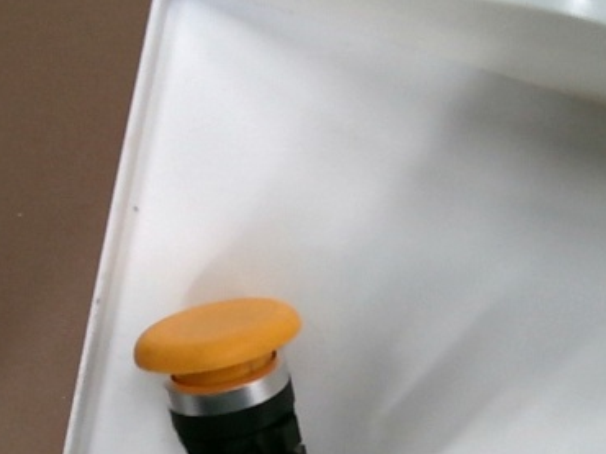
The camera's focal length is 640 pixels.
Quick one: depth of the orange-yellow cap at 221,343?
14 centimeters.
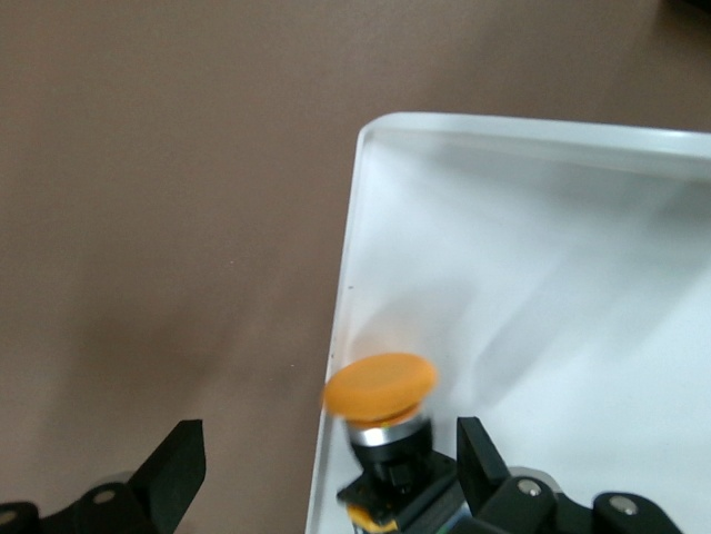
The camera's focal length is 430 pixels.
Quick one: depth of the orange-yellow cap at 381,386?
16 centimeters.
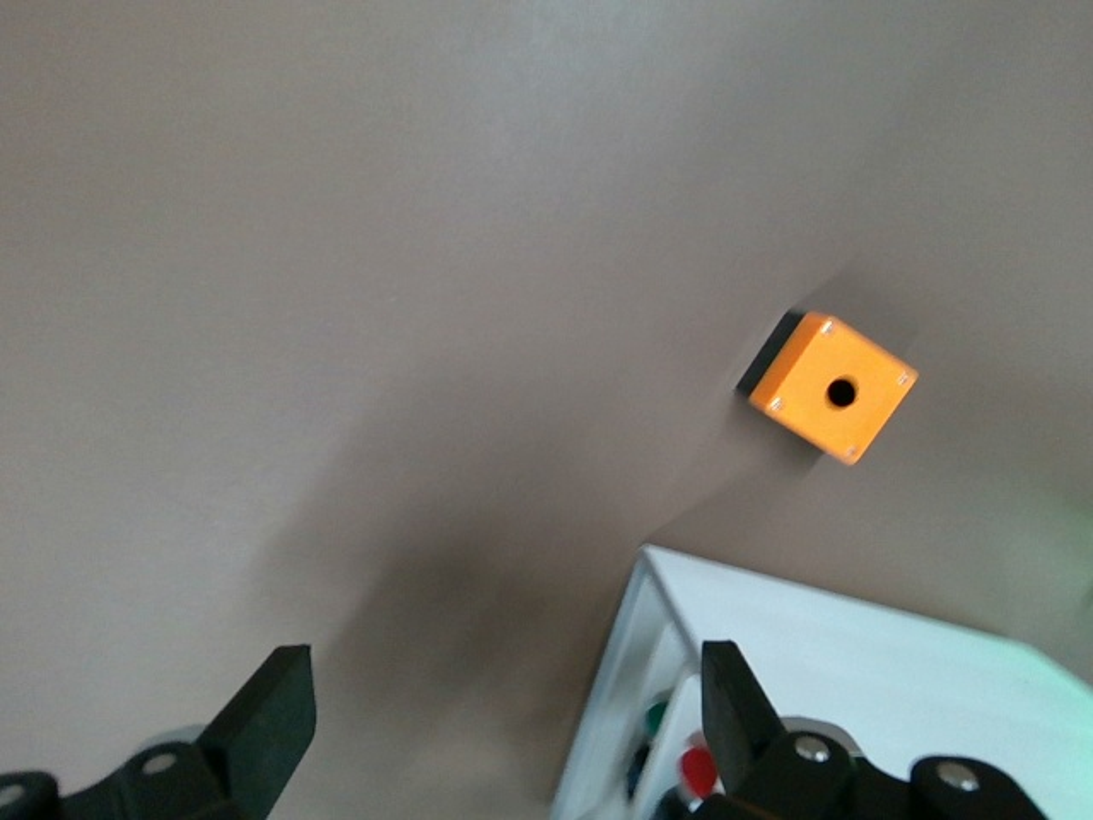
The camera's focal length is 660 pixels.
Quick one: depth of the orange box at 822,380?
43 centimeters.
